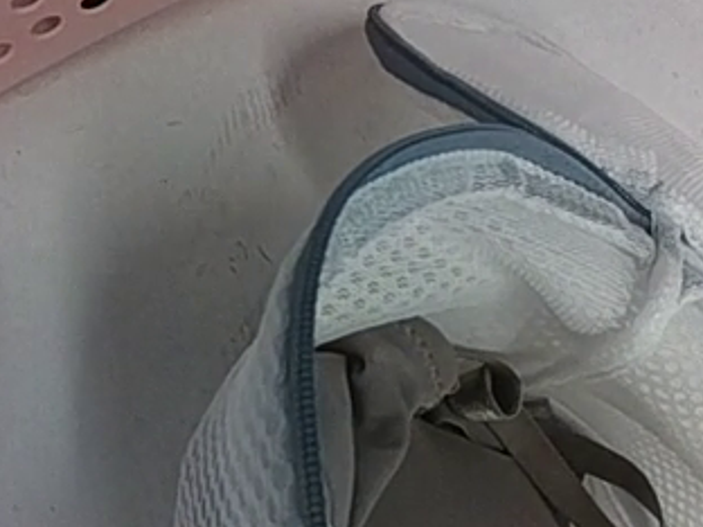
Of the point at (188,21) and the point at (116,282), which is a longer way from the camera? point at (188,21)
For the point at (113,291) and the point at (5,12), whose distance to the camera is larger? point at (113,291)
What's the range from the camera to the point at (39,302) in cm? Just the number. 20.4
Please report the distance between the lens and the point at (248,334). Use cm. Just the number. 22.0
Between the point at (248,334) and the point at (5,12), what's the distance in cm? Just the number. 11.3
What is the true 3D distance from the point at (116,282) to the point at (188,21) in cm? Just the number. 9.6
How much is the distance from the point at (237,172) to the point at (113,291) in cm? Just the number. 5.4
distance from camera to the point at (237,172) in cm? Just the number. 23.7
